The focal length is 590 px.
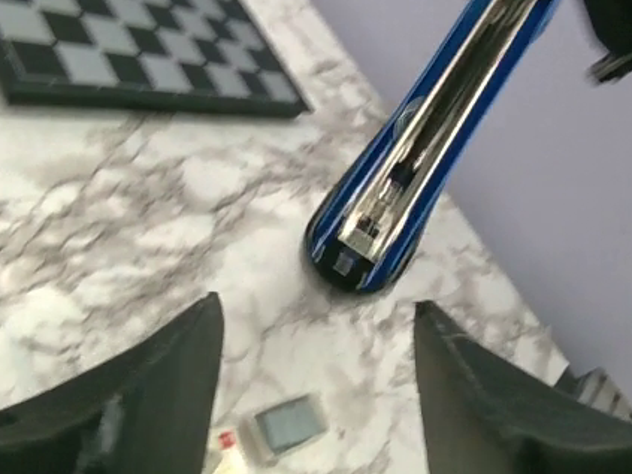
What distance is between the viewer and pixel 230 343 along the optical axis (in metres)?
0.40

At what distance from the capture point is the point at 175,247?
0.42 m

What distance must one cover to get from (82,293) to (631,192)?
0.63 m

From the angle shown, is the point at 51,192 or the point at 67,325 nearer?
the point at 67,325

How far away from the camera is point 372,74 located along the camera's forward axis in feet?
2.85

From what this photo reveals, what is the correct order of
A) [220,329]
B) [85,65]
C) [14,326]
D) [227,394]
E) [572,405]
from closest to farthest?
[572,405] < [220,329] < [14,326] < [227,394] < [85,65]

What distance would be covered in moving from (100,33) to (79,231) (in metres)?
0.18

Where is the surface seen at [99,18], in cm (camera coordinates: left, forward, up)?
(17.3, 47.5, 17.5)

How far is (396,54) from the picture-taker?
84.3 cm

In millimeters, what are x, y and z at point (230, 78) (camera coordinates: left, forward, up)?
(79, 552, 148)

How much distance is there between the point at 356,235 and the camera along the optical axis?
0.15 meters

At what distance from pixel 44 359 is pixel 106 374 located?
0.24 metres

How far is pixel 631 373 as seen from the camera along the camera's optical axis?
2.388 ft

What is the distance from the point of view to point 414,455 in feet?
1.48

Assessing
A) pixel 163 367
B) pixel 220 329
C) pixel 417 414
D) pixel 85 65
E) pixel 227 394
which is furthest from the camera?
pixel 417 414

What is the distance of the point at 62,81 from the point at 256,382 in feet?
0.80

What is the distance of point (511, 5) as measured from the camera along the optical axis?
0.612 feet

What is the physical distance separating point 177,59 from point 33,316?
0.908 feet

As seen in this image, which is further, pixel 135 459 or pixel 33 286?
pixel 33 286

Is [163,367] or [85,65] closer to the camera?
[163,367]

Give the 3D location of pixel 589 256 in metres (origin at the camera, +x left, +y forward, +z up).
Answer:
(-0.350, 0.732, -0.025)

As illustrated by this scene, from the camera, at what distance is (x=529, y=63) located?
2.422 ft
